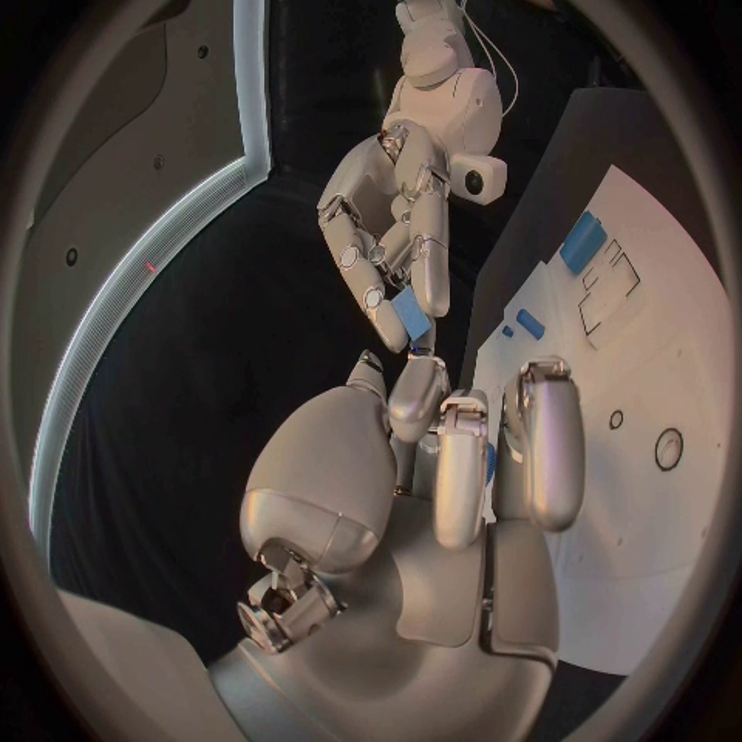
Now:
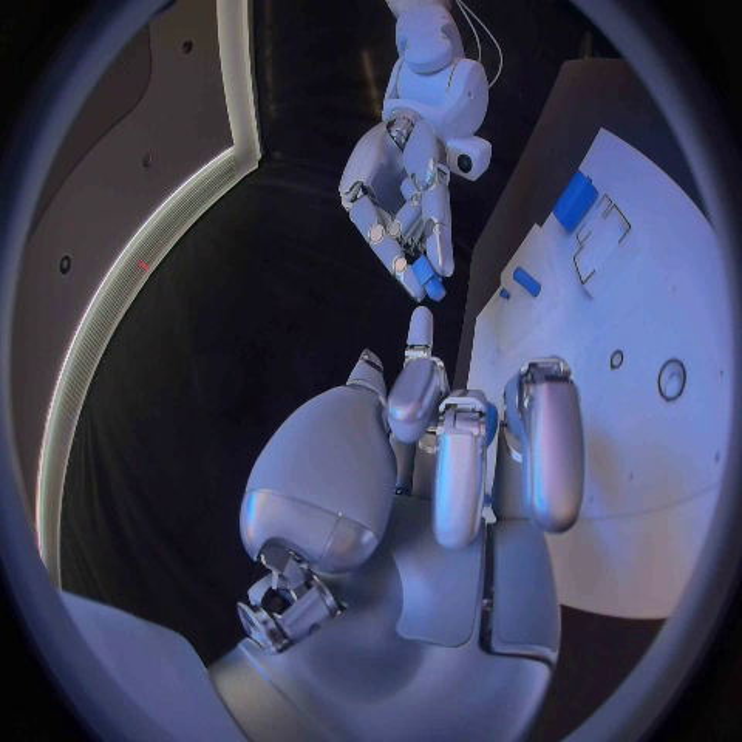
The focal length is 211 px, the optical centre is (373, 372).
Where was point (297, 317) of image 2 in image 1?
[299, 334]
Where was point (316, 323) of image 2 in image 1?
[317, 342]
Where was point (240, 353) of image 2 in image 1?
[240, 365]
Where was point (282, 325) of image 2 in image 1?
[283, 341]
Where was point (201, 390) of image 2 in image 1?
[200, 398]
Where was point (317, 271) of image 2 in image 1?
[321, 289]
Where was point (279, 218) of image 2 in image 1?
[285, 232]
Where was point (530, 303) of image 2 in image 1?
[533, 345]
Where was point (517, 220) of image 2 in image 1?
[522, 254]
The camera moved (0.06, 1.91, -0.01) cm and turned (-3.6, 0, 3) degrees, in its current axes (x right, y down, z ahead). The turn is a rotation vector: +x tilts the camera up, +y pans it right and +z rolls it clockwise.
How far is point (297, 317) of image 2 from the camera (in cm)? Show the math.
Match in image 1: (299, 334)
Lens distortion: too large to triangulate
Depth by eye: about 75.6 cm
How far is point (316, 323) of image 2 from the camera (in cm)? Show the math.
Match in image 1: (317, 342)
Lens distortion: too large to triangulate
Depth by eye: about 75.1 cm
